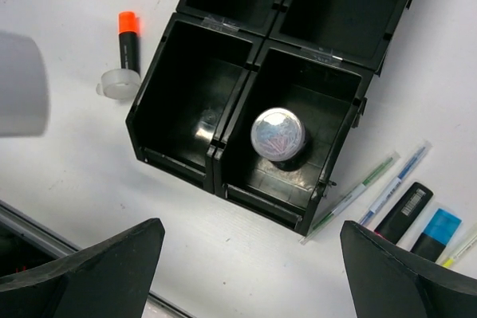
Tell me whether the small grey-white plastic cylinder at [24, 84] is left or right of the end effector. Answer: left
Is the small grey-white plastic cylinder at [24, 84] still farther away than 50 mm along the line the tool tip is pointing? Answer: yes
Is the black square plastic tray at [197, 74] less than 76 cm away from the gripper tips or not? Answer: yes
